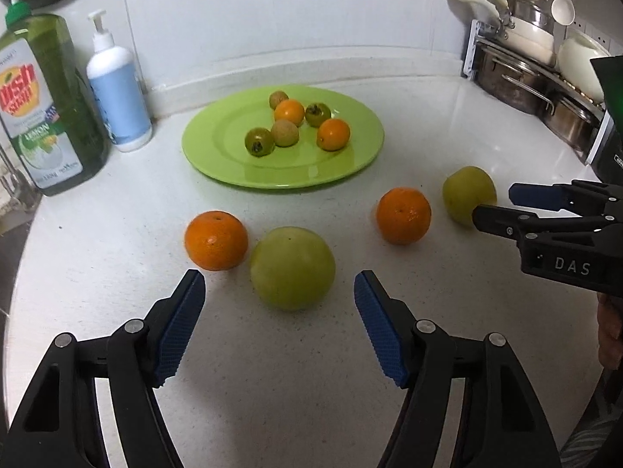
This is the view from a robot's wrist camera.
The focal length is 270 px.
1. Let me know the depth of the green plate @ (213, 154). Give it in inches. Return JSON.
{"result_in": 10}
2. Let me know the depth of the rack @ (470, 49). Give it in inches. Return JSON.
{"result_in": 17}
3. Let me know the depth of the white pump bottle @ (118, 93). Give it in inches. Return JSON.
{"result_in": 10}
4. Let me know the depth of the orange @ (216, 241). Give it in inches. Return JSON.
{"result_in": 6}
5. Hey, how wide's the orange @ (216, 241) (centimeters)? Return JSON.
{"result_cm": 4}
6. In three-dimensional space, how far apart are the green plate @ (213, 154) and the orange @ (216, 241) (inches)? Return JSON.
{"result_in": 5}
